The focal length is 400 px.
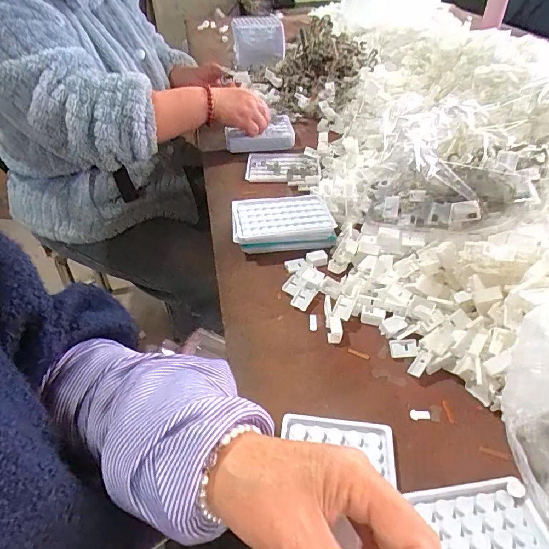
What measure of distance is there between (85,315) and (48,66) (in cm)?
50.7

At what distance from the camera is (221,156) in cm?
77.4

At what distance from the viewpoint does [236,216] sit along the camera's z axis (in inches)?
21.82

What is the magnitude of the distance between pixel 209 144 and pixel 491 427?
71.4 centimetres

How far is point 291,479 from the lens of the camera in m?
0.206

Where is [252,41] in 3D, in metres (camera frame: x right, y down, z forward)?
(-0.070, -0.735, 1.263)

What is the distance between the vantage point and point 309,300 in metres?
0.473

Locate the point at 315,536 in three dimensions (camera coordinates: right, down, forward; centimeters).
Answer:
(2.0, 12.7, 19.3)

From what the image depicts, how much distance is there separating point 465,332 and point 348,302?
12.0cm

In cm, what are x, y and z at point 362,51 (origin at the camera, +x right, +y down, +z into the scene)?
(22.8, -58.0, 103.7)

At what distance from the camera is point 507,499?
11.63 inches

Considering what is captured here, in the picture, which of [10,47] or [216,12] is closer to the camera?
[10,47]

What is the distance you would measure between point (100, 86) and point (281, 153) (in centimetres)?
32.2

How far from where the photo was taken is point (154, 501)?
220 millimetres

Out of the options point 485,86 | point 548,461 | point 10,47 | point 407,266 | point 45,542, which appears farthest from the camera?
point 485,86

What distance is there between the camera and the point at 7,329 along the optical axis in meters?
0.272

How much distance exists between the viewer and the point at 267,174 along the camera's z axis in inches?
27.71

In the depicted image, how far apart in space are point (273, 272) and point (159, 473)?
1.055 feet

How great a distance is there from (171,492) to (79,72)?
67.2 centimetres

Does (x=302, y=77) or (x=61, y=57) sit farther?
(x=302, y=77)

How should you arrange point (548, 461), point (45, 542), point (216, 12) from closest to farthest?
point (45, 542)
point (548, 461)
point (216, 12)

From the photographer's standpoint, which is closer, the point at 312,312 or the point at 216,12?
the point at 312,312

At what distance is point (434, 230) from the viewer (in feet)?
1.494
